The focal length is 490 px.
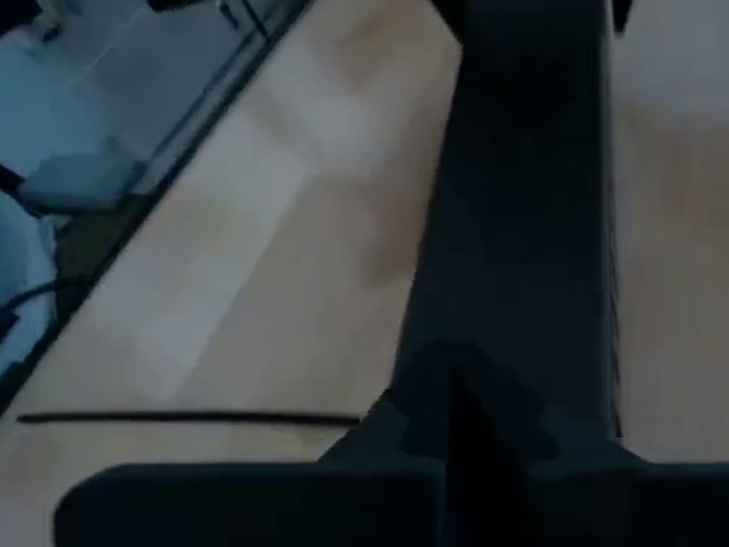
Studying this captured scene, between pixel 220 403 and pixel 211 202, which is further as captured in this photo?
pixel 211 202

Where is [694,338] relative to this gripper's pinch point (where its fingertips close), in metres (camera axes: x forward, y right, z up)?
(0.040, 0.087, -0.001)

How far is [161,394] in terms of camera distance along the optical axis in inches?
9.56

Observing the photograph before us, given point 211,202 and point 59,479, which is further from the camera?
point 211,202

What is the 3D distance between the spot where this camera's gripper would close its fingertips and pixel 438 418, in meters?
0.040

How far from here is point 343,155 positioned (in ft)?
0.919

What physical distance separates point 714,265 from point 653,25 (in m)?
0.150

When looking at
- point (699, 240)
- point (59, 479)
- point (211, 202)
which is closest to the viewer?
point (699, 240)

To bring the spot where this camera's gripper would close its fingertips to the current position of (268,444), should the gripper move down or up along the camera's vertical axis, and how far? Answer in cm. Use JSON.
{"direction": "down", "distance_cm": 5.0}

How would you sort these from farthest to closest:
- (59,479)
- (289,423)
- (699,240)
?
(59,479), (289,423), (699,240)

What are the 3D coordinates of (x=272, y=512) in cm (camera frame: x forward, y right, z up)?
(3.5, -0.6, -1.7)

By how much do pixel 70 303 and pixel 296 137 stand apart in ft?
0.581

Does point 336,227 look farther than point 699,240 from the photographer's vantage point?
Yes

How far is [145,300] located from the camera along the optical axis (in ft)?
0.957

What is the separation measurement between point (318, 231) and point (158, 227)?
13.3cm

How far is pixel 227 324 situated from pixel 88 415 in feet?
0.288

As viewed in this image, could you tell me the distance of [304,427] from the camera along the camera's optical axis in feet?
0.647

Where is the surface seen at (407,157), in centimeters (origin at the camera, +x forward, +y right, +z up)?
(25.7, 2.3, 6.1)

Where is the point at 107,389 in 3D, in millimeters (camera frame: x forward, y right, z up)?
(263, -133, -60)

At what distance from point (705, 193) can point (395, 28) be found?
0.242 meters

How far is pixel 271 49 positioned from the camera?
16.05 inches

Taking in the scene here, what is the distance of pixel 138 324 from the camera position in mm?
282

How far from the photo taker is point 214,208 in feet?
1.022

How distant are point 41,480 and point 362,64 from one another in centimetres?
29.7

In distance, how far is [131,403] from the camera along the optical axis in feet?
0.817

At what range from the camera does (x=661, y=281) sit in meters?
0.162

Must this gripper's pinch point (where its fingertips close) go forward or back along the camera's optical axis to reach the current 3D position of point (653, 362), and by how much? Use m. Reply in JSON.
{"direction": "forward", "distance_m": 0.040}
